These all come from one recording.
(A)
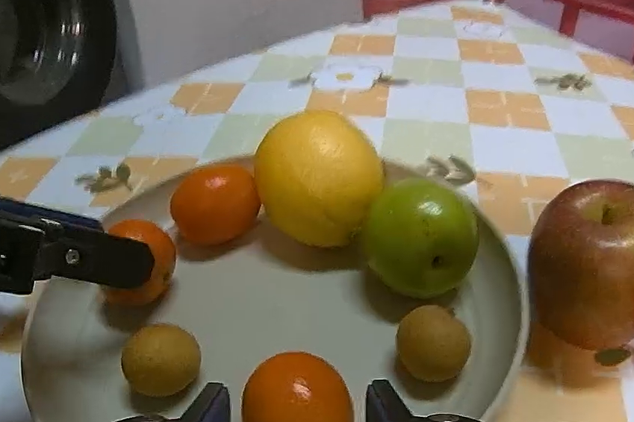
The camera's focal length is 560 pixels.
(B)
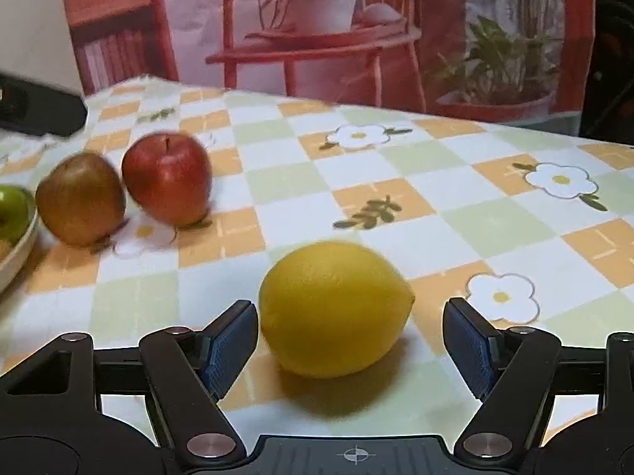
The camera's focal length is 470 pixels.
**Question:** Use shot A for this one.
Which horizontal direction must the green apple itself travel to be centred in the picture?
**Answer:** left

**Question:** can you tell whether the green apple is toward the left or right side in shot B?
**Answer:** left

